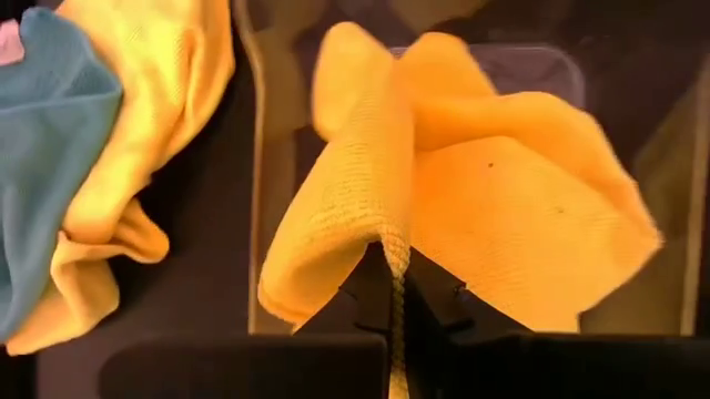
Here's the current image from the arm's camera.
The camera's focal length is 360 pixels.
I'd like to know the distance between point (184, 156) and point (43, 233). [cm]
~10.2 cm
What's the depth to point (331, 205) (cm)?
~10.3 cm
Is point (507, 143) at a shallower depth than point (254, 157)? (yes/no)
yes
